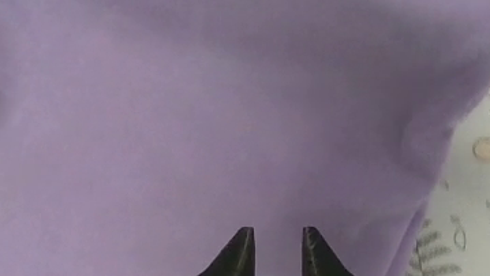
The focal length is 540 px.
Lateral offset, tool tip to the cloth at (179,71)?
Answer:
1.4 in to the left.
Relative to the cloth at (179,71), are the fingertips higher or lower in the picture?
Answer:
Lower.
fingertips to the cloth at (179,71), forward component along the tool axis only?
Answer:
2.7 in.
